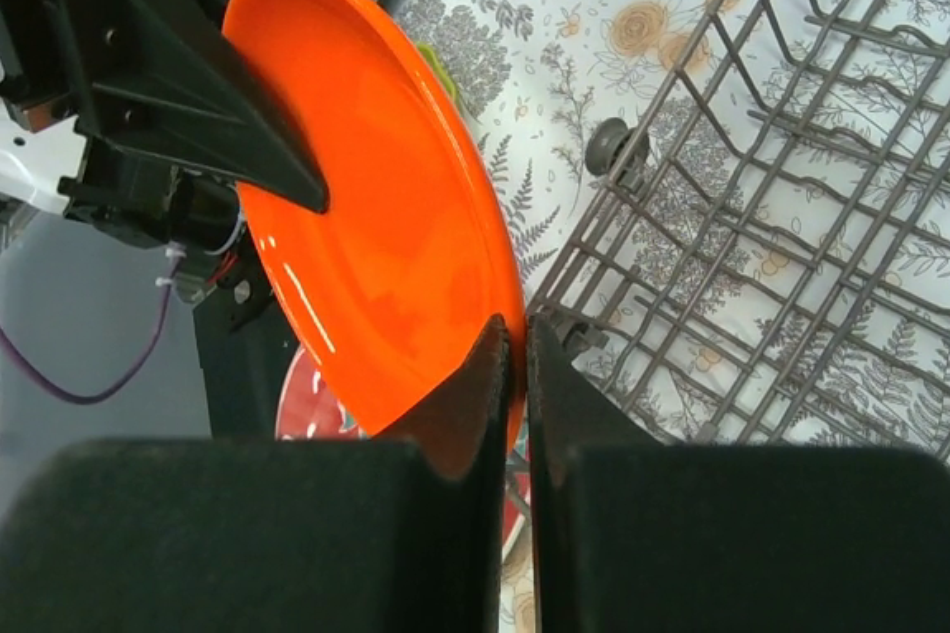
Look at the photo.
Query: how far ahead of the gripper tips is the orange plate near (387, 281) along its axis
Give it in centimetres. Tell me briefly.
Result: Around 4.2 cm forward.
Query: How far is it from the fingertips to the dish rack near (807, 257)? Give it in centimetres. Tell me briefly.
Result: Roughly 22.4 cm.
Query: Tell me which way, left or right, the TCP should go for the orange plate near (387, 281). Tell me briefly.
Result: Easy: left.
